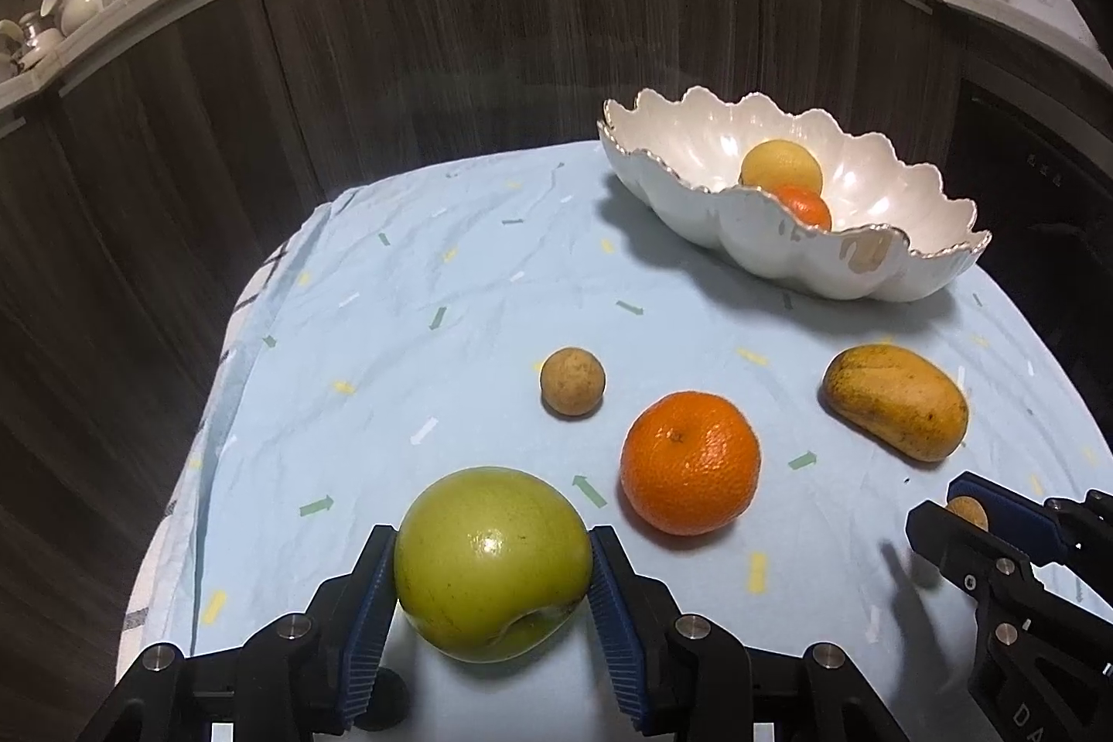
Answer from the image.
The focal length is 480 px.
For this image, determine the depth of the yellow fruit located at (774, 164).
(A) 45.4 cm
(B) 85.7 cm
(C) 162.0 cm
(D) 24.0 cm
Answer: D
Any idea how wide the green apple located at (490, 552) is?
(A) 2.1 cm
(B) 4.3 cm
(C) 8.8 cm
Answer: B
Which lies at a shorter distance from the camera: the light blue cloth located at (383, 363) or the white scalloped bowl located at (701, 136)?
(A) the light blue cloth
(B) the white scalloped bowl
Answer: A
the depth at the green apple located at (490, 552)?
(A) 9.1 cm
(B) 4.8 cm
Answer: A
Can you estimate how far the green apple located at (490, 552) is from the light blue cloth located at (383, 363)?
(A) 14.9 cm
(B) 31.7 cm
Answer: A
